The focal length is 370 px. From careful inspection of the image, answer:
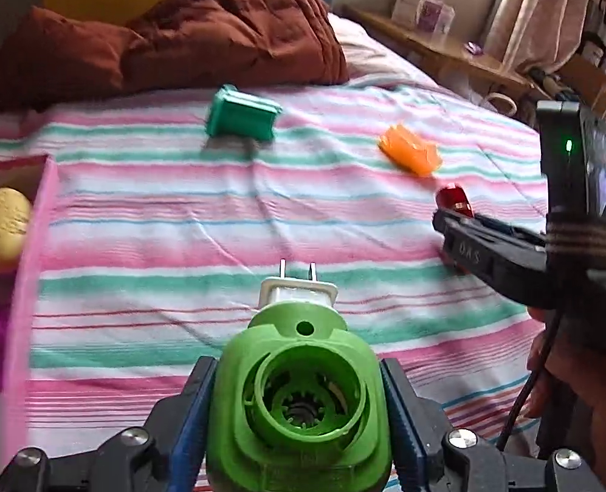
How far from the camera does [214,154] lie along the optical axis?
30.6cm

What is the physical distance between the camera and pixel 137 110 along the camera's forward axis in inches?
13.12

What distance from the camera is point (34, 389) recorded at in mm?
132

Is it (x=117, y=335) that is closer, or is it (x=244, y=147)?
(x=117, y=335)

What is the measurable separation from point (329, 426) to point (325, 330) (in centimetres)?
2.8

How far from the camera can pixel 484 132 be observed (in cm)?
52.8

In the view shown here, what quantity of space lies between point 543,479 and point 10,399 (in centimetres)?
17.6

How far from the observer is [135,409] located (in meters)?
0.14

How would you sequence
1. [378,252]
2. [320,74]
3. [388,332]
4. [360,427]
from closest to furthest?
[360,427] < [388,332] < [378,252] < [320,74]

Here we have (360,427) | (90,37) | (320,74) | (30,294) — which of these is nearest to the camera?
(360,427)

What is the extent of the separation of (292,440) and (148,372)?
112 mm

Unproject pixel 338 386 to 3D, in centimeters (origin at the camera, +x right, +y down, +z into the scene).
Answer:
(0.9, 3.6, 9.2)

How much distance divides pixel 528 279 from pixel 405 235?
0.465 ft

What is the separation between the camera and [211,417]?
86mm

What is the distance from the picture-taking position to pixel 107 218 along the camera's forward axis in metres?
0.22

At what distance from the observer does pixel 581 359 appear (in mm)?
128

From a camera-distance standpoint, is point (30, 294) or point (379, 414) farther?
point (30, 294)

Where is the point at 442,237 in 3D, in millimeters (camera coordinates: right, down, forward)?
(117, -8, 298)

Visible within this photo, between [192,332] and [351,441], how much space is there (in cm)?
12.3

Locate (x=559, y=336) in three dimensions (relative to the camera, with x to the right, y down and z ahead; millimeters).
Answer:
(121, 40, 141)

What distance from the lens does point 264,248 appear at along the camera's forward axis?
23.9 centimetres

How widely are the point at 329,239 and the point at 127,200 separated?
145mm

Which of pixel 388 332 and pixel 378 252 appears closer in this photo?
pixel 388 332
